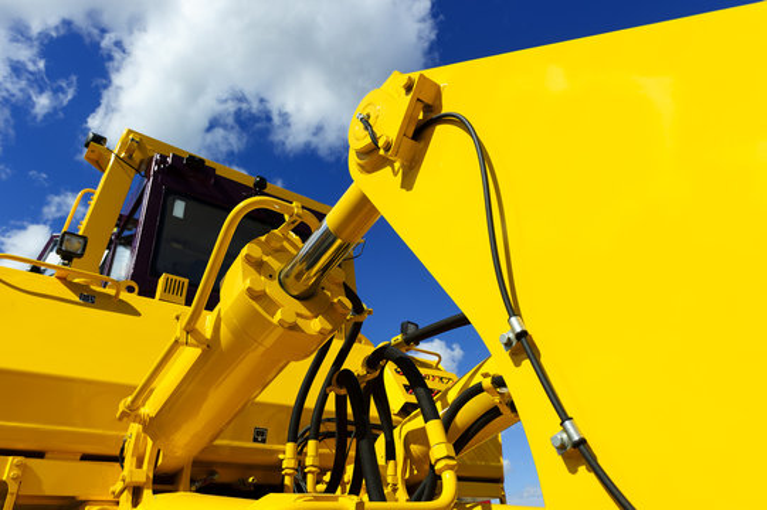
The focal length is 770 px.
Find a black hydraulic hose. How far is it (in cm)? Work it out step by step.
Location: (484, 190)
Endpoints: (451, 112), (515, 313)
Apparent size = sqrt((515 - 451)**2 + (313 - 112)**2) = 211 px
Real size ~ 47.3 cm
Depth = focal length * real size / apparent size = 770 * 47.3 / 211 = 172.6 cm
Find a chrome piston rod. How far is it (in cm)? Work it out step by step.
Location: (329, 244)
Endpoints: (288, 292), (366, 197)
Apparent size = sqrt((366 - 288)**2 + (292 - 197)**2) = 123 px
Real size ~ 36.9 cm
Depth = focal length * real size / apparent size = 770 * 36.9 / 123 = 231.0 cm
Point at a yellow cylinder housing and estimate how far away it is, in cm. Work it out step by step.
Location: (238, 347)
Endpoints: (159, 469), (298, 240)
Apparent size = sqrt((298 - 159)**2 + (469 - 240)**2) = 268 px
Real size ~ 87.0 cm
Depth = focal length * real size / apparent size = 770 * 87.0 / 268 = 250.0 cm
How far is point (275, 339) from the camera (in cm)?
240.9
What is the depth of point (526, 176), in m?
1.716
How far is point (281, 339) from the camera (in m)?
2.407
